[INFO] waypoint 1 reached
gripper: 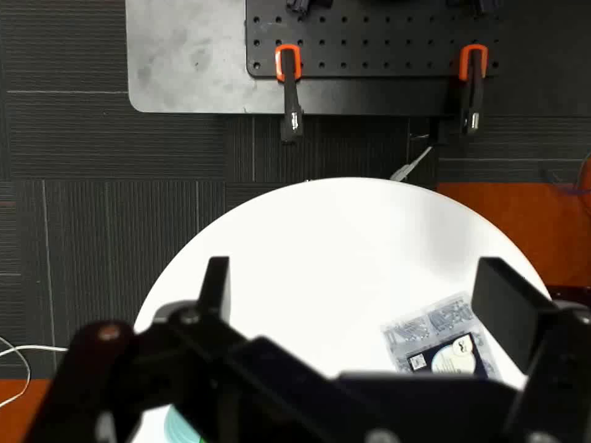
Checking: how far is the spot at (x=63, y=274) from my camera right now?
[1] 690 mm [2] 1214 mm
2
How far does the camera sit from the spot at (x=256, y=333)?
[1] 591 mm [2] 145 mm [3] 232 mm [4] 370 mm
1
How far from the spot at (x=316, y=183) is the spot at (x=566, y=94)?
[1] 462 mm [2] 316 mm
2
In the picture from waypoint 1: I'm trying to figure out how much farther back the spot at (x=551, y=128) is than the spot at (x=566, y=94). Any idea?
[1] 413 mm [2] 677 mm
2
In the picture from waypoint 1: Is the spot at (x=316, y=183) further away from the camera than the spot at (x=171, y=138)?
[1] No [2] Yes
1
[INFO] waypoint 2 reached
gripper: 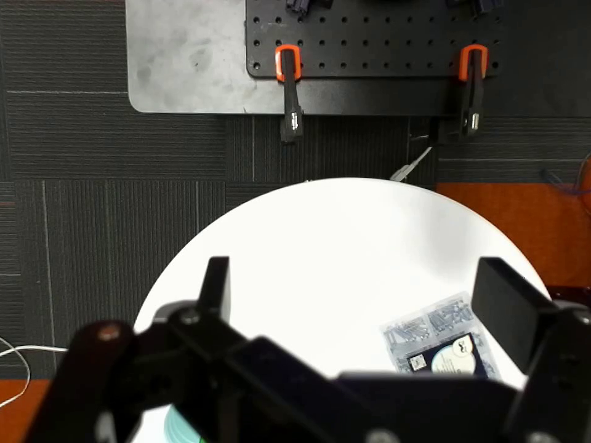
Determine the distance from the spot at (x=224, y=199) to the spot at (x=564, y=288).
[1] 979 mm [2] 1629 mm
1
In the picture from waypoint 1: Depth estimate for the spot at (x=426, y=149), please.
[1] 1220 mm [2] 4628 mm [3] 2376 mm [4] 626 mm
1
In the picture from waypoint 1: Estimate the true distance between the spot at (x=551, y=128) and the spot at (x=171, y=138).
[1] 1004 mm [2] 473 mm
1
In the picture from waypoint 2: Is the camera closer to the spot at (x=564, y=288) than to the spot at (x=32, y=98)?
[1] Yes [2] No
2
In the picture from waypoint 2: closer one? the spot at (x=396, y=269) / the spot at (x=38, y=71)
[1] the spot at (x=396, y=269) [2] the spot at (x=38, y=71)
1
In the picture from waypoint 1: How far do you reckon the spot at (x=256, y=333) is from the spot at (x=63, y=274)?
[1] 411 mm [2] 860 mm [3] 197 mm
2
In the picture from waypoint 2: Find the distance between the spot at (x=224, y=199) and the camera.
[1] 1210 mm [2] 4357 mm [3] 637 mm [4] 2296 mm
1
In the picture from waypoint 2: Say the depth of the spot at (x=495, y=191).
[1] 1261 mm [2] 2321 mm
1
